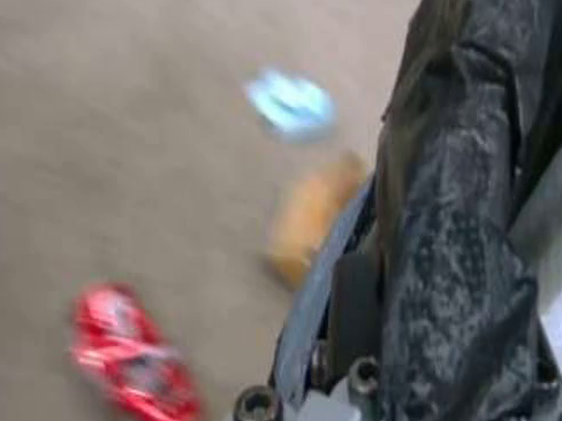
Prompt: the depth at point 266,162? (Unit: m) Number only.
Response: 0.803

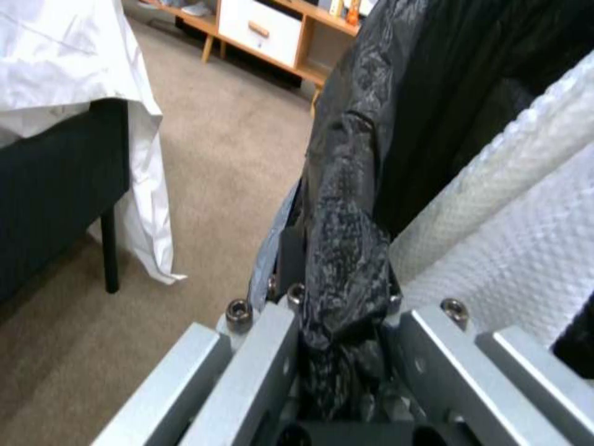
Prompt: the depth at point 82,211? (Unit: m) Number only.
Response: 0.495

